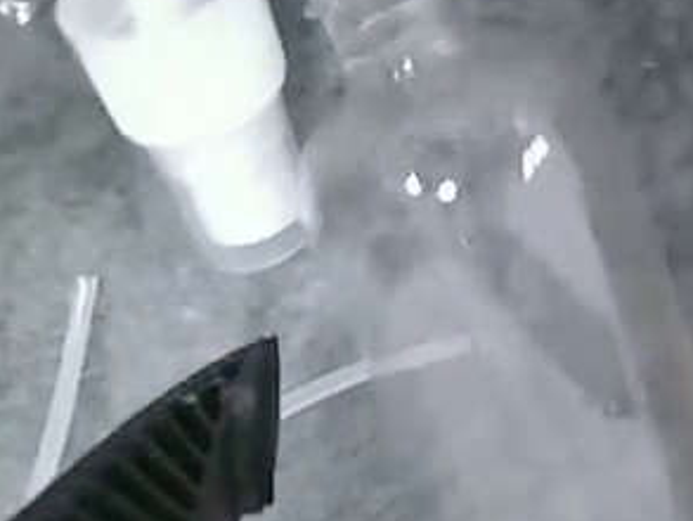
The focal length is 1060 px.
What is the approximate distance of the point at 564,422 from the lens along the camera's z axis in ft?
0.576

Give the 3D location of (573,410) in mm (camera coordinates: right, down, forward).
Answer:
(37, 25, 175)

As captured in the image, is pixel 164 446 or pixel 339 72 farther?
pixel 339 72

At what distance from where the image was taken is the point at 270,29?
12.8cm

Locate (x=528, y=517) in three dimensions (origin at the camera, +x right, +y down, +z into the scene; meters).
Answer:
(0.031, 0.044, 0.182)

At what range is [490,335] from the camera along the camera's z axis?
168mm

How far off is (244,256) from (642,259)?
0.204 ft

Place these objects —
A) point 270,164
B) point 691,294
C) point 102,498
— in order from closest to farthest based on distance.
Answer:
point 102,498
point 270,164
point 691,294

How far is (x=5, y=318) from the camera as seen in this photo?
15.7cm

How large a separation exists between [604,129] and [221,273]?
0.061 metres

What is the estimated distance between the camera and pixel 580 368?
0.172 meters

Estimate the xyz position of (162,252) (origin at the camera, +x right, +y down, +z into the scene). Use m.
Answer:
(-0.027, -0.001, 0.156)

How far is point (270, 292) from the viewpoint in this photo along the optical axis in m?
0.160

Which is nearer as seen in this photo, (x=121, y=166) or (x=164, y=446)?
(x=164, y=446)

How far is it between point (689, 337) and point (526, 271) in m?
0.032

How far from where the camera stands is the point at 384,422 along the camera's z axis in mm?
172

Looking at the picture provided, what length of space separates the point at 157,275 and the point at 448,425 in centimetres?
5.3

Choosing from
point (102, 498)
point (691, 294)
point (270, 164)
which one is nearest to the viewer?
point (102, 498)

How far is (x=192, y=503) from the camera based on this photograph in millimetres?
108

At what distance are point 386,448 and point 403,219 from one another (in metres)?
0.040

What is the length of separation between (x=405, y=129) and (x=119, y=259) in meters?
0.045

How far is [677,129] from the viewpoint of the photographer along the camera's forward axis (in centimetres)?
15.9
